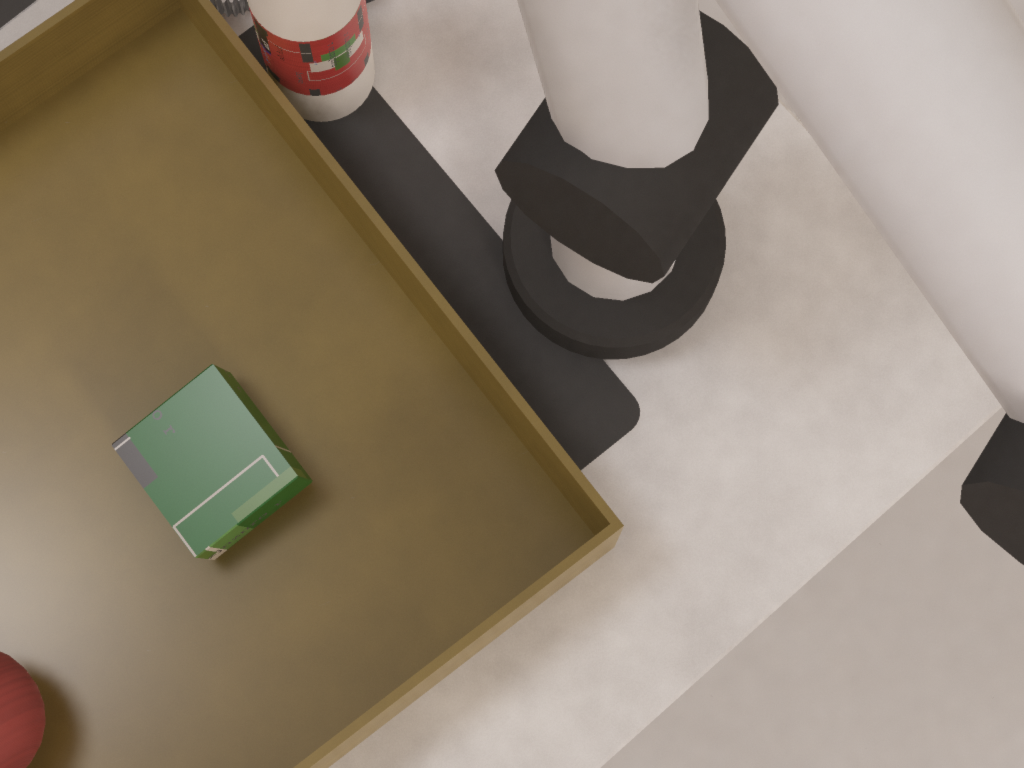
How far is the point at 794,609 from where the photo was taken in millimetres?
1735

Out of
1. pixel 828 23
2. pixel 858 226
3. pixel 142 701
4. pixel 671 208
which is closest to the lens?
pixel 828 23

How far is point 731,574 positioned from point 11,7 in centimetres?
94.3

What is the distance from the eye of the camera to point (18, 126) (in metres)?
1.11

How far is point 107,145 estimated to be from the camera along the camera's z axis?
110.9 cm

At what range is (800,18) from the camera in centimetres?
56.6

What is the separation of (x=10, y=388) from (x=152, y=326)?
0.08m

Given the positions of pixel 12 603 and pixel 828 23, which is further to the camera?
pixel 12 603

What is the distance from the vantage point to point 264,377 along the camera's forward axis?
1.08 m

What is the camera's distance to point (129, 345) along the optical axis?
1.08 meters

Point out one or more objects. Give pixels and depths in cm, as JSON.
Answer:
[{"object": "box", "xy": [211, 463], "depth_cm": 102.8}]

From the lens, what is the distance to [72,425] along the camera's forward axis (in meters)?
1.07

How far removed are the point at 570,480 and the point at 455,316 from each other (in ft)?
0.34

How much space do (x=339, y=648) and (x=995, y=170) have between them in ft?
1.83

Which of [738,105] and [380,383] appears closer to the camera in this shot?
[738,105]

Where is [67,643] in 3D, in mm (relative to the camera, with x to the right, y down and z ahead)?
(-236, 138, 1047)

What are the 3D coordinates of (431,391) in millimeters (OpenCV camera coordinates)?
(-44, 4, 1080)

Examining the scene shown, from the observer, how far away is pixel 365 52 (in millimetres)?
1067
